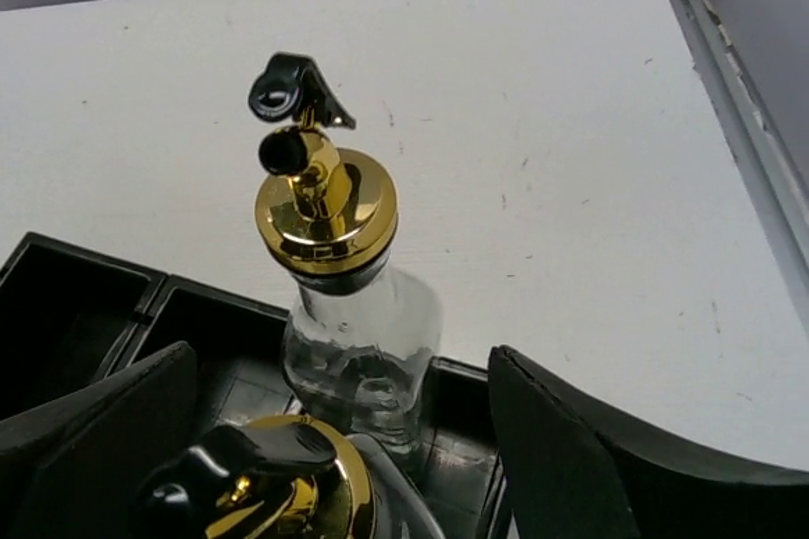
- the black tray @ (68, 313) horizontal offset from tool tip: Left 23 cm
- the black tray @ (68, 313) ahead of fingertips along the gripper's pointing direction: 18 cm
